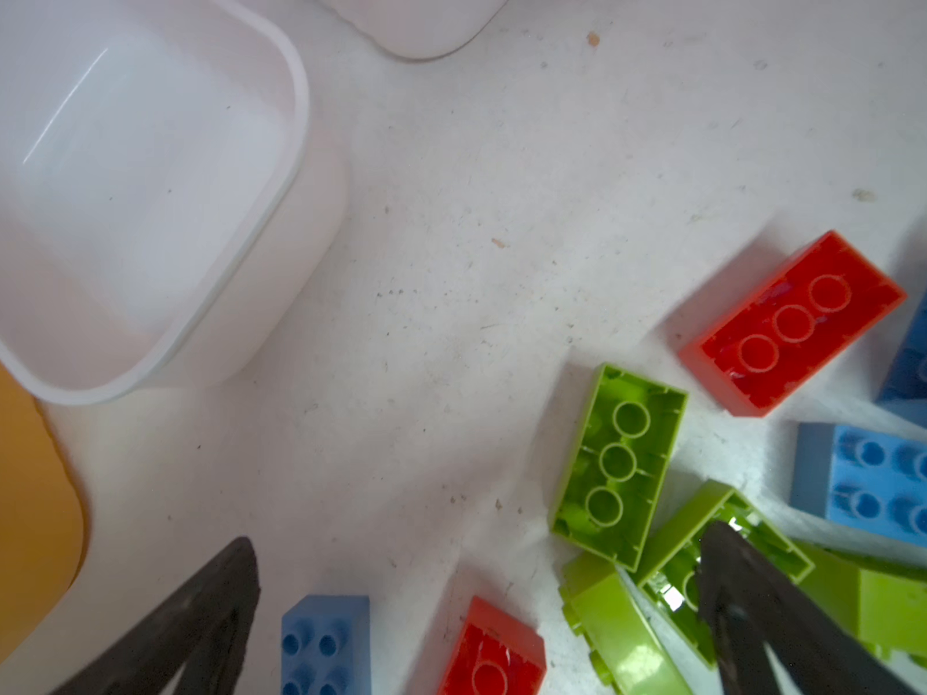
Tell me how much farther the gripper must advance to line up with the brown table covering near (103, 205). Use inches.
can't see any brown table covering
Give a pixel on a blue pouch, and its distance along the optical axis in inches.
can't see any blue pouch
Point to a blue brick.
(325, 643)
